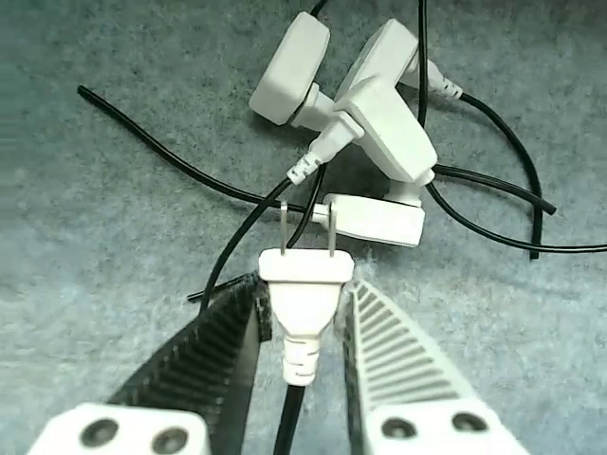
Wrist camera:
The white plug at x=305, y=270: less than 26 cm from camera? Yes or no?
Yes.
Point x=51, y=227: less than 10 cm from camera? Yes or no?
No.
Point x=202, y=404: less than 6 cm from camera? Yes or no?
No.
